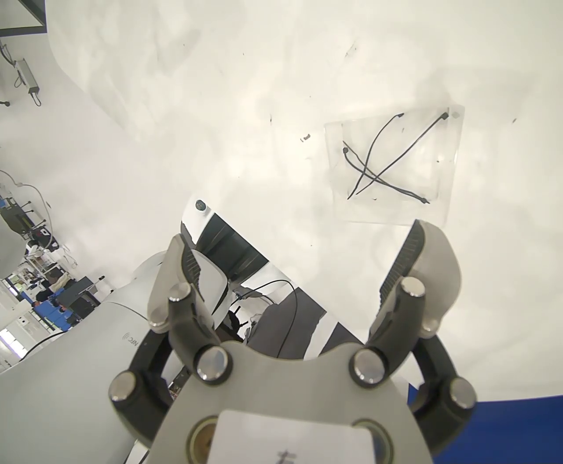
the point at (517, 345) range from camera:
10 inches.
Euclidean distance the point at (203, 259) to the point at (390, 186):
19 inches.
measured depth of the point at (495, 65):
5 inches.
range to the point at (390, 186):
8 inches.
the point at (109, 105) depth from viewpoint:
12 inches.
